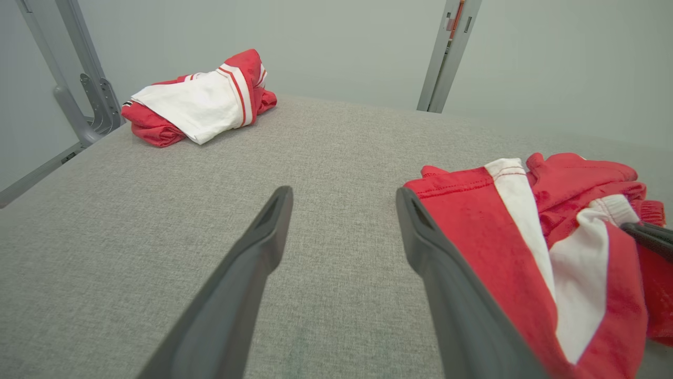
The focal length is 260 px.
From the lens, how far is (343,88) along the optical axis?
0.733 m

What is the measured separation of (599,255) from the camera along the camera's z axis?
6.15 inches

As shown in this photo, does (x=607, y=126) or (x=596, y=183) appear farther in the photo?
(x=607, y=126)

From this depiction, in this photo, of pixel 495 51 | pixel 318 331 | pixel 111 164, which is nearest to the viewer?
pixel 318 331

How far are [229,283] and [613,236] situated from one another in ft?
0.736

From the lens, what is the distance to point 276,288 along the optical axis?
174 millimetres

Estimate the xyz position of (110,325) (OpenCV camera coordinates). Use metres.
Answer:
(-0.140, 0.090, 0.150)

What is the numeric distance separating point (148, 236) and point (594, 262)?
1.026 feet

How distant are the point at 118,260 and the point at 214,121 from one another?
17.3cm

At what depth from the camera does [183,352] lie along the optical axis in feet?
0.167

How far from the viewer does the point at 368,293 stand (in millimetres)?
175

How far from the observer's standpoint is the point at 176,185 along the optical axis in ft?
0.782

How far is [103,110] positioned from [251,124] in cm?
78.9

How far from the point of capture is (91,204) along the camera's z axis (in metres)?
0.215

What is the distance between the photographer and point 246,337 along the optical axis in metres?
0.066

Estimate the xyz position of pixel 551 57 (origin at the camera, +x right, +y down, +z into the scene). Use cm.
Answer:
(54.4, -30.9, 63.3)

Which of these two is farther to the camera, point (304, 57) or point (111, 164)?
point (304, 57)

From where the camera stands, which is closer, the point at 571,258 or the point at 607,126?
the point at 571,258

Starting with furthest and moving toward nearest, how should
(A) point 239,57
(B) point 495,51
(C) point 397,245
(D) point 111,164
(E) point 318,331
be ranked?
(B) point 495,51
(A) point 239,57
(D) point 111,164
(C) point 397,245
(E) point 318,331

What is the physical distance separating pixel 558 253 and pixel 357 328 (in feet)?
0.480

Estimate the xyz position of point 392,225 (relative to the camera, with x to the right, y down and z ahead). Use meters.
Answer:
(0.047, 0.039, 0.218)

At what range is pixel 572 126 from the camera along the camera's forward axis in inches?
28.79

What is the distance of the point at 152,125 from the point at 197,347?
0.307 metres
